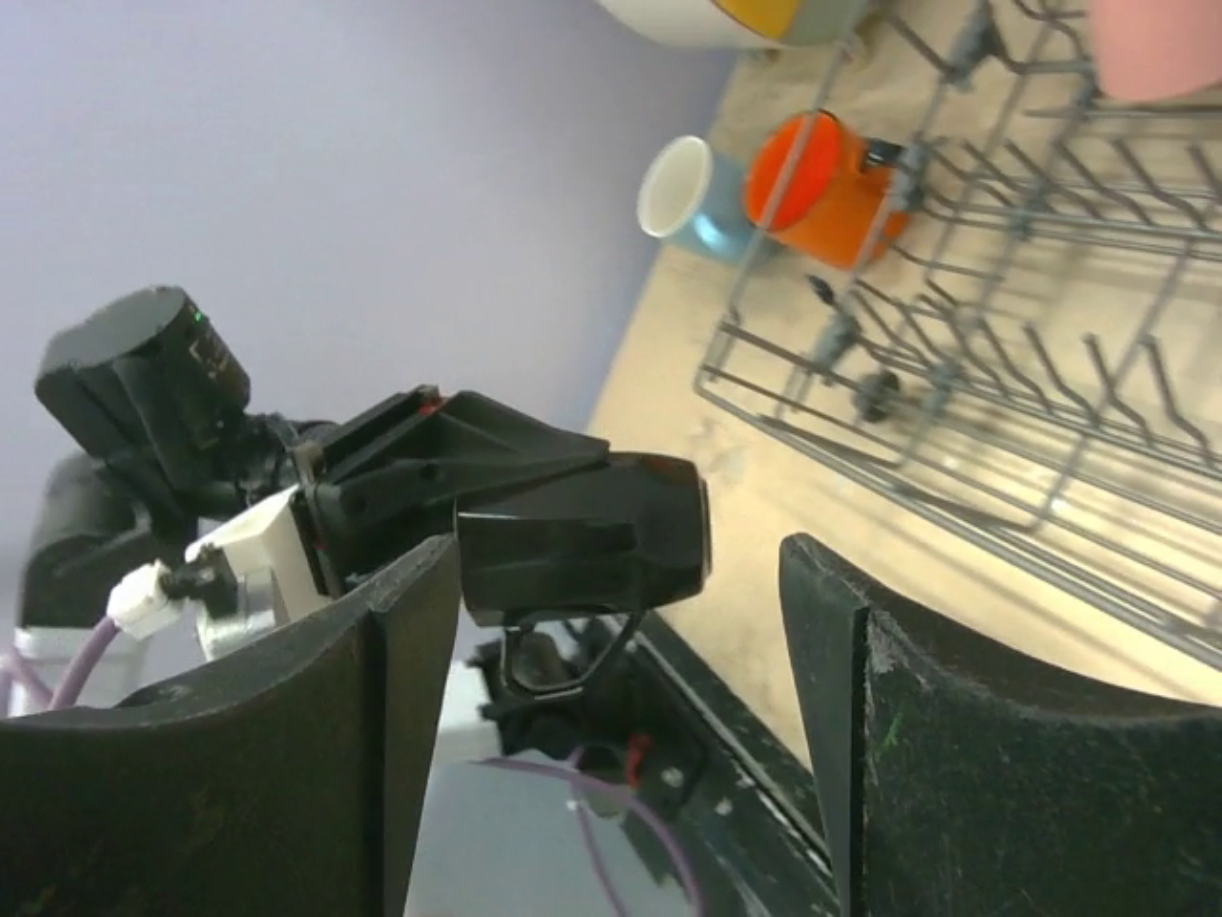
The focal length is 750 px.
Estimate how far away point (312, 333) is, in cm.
68.8
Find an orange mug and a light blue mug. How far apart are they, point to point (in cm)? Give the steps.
Orange mug: pixel (837, 186), depth ≈ 48.7 cm
Light blue mug: pixel (690, 201), depth ≈ 60.2 cm
Difference in the image plane ≈ 9.1 cm
Depth difference = 60.2 − 48.7 = 11.5 cm
Distance = √(difference in the image plane² + depth difference²) = √(9.1² + 11.5²) = 14.7 cm
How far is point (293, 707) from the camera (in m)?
0.075
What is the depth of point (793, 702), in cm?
52.9
